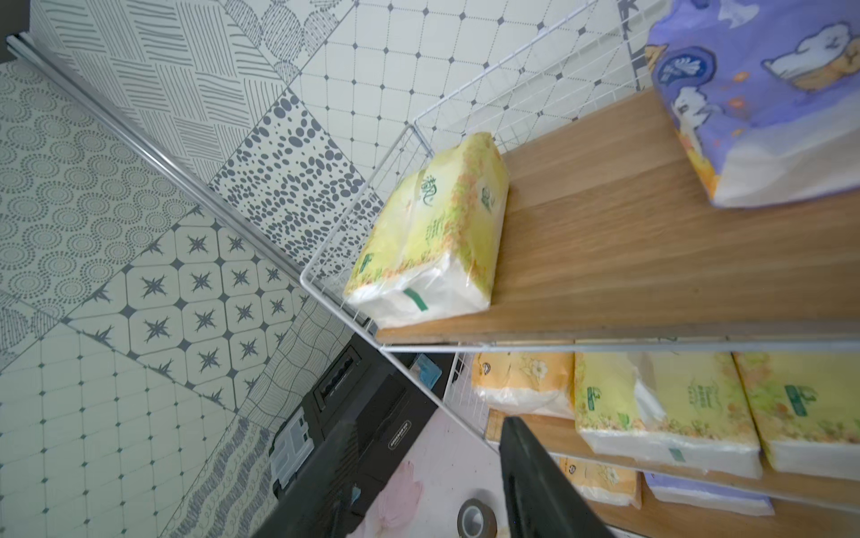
[request] Measure how far the pale yellow-green tissue pack at 422,275 sits above or below the gripper's centerline in the wrist view. I need it in mm.
[reply] 11 millimeters up
[request] Along the approach vector, what's the offset from the TCP to the pale yellow-green tissue pack at 422,275, in mm?
[reply] 78 millimeters
